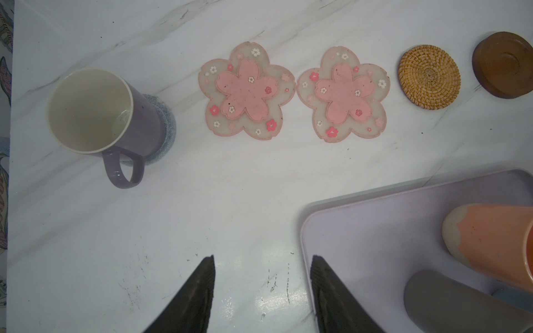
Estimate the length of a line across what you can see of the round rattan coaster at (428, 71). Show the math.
True size ~ 10.5 cm
Edges: (412, 48), (446, 106)
Size in pixels = sqrt((446 - 412)**2 + (106 - 48)**2) = 67 px
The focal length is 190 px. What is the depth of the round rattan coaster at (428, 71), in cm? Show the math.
Depth = focal length * true size / size in pixels = 190 * 10.5 / 67 = 29.8 cm
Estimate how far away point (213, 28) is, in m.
0.31
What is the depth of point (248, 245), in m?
0.27
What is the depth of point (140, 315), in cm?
25.1
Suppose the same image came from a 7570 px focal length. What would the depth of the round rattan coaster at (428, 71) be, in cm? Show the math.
Depth = focal length * true size / size in pixels = 7570 * 10.5 / 67 = 1186.3 cm
